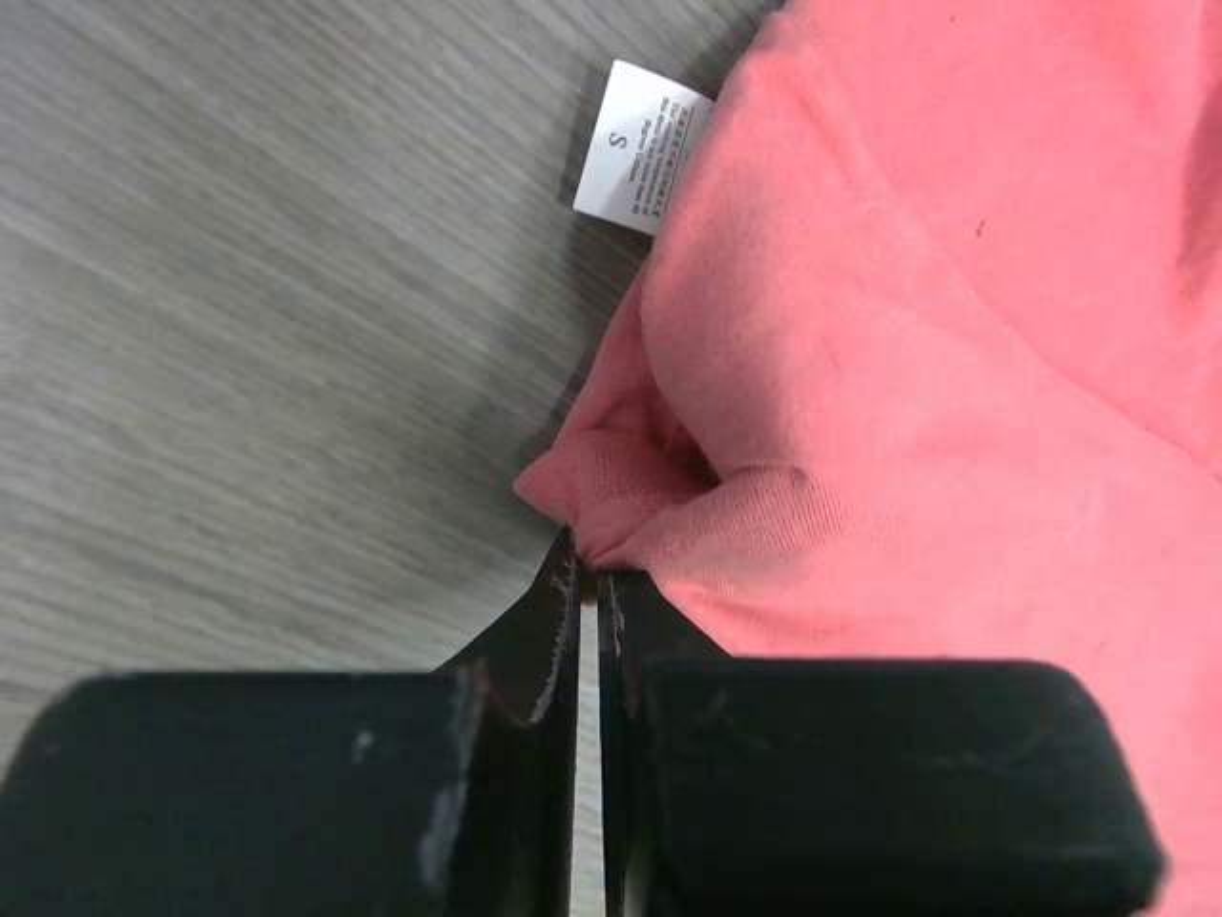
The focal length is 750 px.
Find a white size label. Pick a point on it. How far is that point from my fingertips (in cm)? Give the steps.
Where the fingertips would meet: at (595, 554), depth ≈ 14.9 cm
White size label: at (644, 144), depth ≈ 14.0 cm
Forward = object depth − fingertip depth = 14.0 − 14.9 = -0.9 cm
Right of the fingertips ≈ 0.9 cm
Down from the fingertips ≈ -7.8 cm
Straight-line distance = √(forward² + right² + down²) = √((-0.9)² + 0.9² + (-7.8)²) = 7.9 cm
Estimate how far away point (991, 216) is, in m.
0.169
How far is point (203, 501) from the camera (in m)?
0.126
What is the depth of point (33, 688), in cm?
12.2
